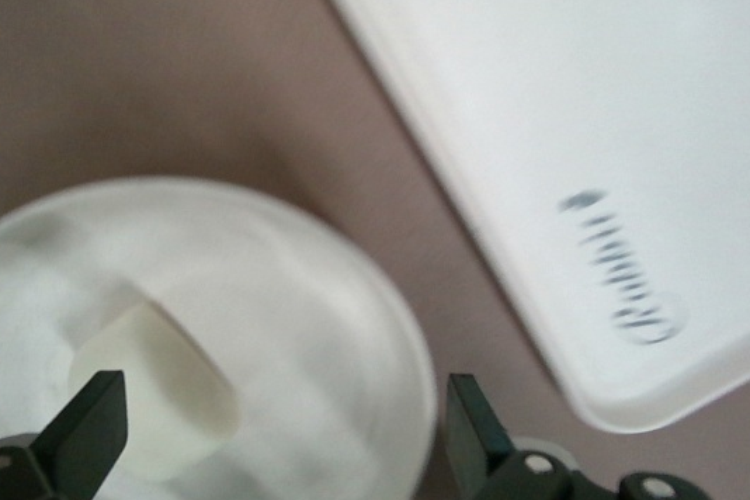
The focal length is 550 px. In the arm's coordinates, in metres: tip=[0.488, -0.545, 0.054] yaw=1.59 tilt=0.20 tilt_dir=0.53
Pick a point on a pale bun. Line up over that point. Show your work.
Pale bun: pixel (160, 398)
Spot straight below the gripper: (280, 323)
Offset right in the picture ≈ -0.050 m
Offset up in the picture ≈ -0.031 m
Picture right, in the arm's axes = (cos(yaw), sin(yaw)) = (cos(1.59), sin(1.59)) = (-0.019, 1.000)
Picture up, in the arm's axes = (-sin(yaw), cos(yaw)) = (-1.000, -0.019)
Move = offset right * picture right + offset up * picture up = -0.050 * (-0.019, 1.000) + (-0.031) * (-1.000, -0.019) = (0.032, -0.049) m
New position = tip + move = (0.488, -0.545) + (0.032, -0.049) = (0.520, -0.594) m
Length of the move = sqrt(0.032^2 + (-0.049)^2) = 0.059 m
Already lined up (within 0.02 m)? 0.059 >= 0.02, so no
